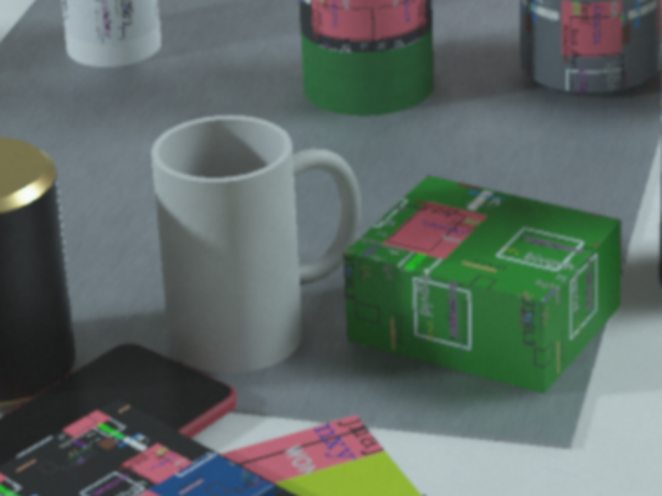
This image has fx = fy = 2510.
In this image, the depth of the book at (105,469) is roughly 100.6 cm.
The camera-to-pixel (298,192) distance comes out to 135.2 cm.
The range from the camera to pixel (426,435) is 115.3 cm.
